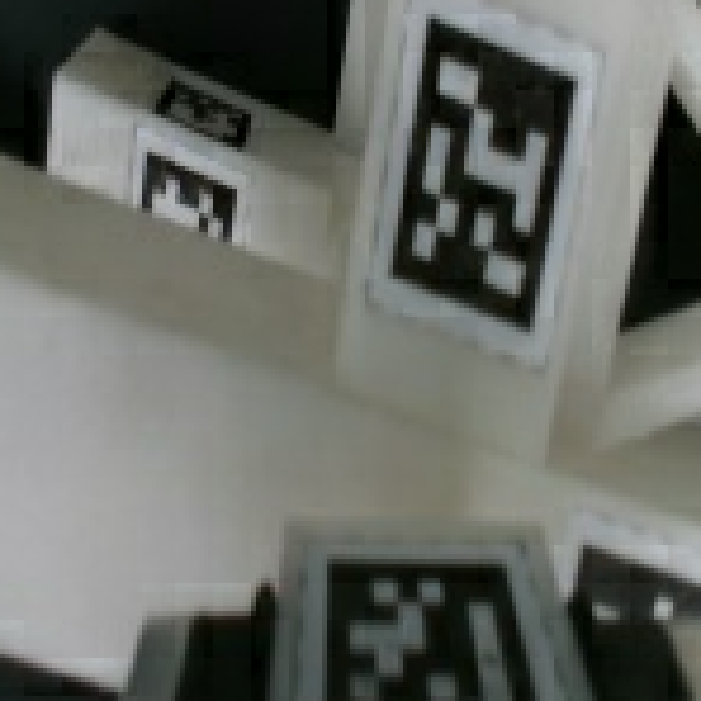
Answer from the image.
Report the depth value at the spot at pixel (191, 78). About 18.6cm from the camera.
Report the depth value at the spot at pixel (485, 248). About 10.1cm from the camera.
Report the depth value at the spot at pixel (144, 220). About 11.8cm from the camera.
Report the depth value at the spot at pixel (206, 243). About 12.0cm from the camera.
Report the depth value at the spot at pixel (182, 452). About 10.3cm from the camera.
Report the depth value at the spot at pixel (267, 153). About 17.3cm from the camera.
